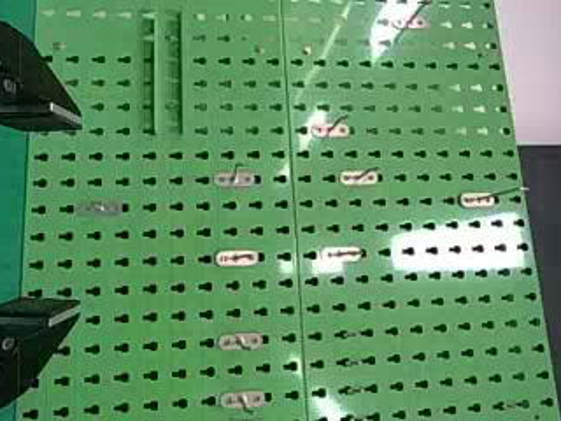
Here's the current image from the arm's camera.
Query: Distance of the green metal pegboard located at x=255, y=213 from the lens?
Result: 29.6 inches
